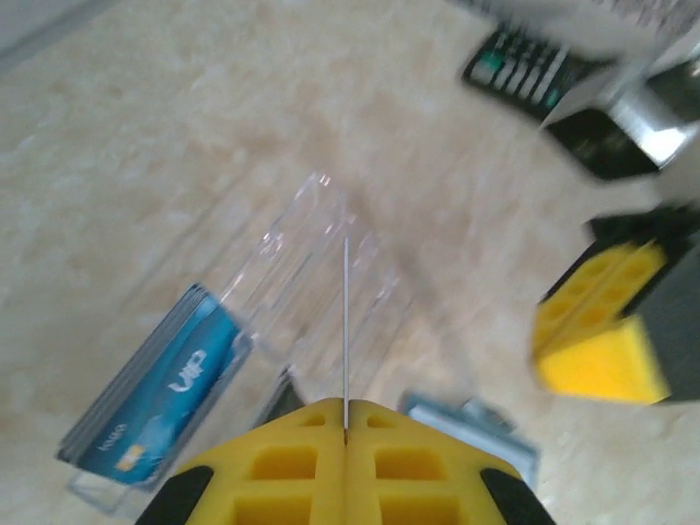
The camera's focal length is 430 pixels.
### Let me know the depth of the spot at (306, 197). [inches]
Maybe 14.7 in.

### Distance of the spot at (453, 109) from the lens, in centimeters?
Depth: 44.9 cm.

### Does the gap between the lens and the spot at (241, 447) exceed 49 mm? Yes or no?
yes

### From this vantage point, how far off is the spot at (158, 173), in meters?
Approximately 0.359 m.

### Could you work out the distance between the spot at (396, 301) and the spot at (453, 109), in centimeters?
I get 23.0 cm.

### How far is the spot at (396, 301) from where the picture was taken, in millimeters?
It's roughly 344 mm from the lens.

